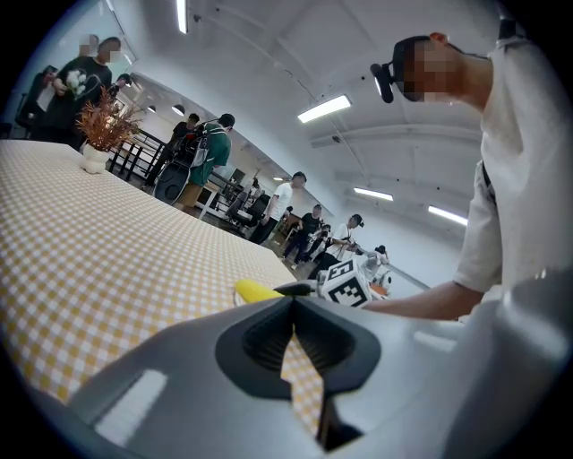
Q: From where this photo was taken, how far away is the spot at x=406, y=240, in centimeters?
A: 322.5 cm from the camera.
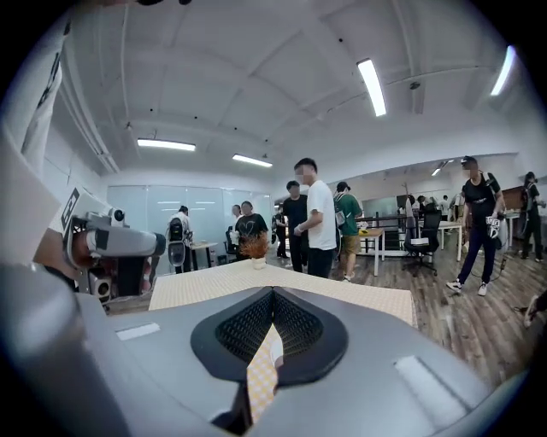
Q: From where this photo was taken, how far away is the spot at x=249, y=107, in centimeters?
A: 234.3 cm from the camera.
